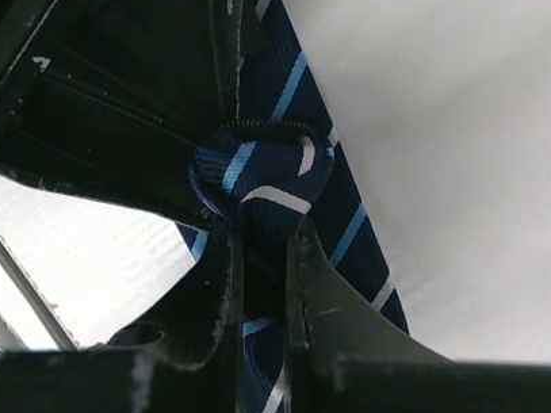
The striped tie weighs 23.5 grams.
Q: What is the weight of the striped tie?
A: 23.5 grams
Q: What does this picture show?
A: A dark gripper is closed around a bunched-up part of a navy striped tie lying over a pale surface.
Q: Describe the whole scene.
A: A navy fabric tie with light blue and white diagonal stripes runs down the middle of the view, with a fold of it pinched between two dark gripper fingers. A worn black object with scuffed edges sits at the upper left. The background is a plain whitish surface, with a thin dark strip at the lower left.
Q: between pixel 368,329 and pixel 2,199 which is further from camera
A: pixel 2,199
